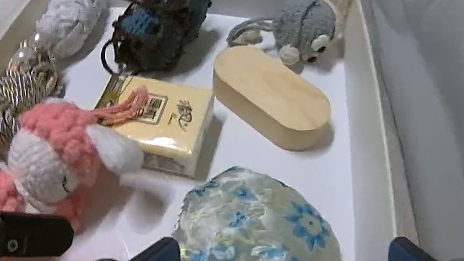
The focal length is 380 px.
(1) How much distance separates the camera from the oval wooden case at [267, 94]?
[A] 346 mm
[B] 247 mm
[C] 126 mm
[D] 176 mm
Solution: B
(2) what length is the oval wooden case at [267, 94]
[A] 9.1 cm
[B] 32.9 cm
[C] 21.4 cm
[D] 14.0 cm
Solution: A
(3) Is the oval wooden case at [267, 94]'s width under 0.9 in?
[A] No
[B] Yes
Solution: A
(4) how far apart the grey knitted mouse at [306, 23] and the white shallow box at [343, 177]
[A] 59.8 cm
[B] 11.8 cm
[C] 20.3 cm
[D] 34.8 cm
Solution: B
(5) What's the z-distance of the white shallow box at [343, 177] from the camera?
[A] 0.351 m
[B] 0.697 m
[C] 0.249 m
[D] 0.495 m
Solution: C
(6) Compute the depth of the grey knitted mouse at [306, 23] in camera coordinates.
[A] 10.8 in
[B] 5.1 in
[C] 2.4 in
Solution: A
